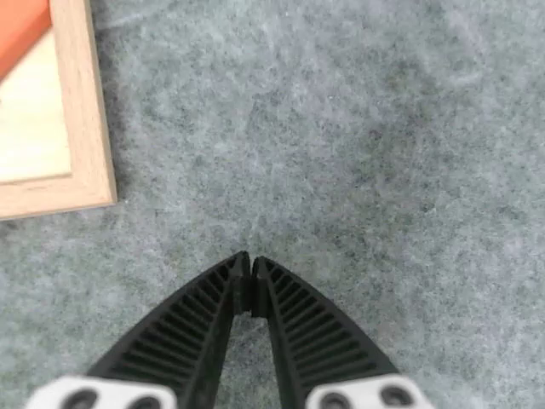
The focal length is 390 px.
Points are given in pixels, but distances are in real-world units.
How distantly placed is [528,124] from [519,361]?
96 millimetres

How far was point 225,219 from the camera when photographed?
137 millimetres

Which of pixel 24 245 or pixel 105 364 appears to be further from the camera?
pixel 24 245

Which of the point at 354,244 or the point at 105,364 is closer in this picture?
the point at 105,364

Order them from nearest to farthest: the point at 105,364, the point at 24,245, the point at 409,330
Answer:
the point at 105,364 < the point at 24,245 < the point at 409,330

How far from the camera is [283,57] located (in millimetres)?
144

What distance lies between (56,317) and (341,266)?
9.9 cm

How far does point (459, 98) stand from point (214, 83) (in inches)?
3.83

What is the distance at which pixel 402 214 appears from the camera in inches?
5.86

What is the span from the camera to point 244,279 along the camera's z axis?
0.12 metres

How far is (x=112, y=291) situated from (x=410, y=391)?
0.10m

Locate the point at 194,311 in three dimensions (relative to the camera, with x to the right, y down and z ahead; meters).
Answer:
(-0.020, 0.030, 0.104)

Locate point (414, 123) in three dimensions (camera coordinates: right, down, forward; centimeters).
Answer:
(5.7, -3.0, 15.2)

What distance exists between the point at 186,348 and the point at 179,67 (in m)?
0.10

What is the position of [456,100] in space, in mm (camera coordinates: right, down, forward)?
(75, -40, 155)

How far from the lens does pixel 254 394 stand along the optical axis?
0.13 m

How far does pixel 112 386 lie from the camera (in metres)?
0.07

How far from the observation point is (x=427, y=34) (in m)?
0.15

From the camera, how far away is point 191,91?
0.14 m

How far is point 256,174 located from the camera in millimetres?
140

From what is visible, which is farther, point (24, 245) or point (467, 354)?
point (467, 354)

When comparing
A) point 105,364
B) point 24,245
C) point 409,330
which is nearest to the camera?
point 105,364

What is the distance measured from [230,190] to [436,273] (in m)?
0.09
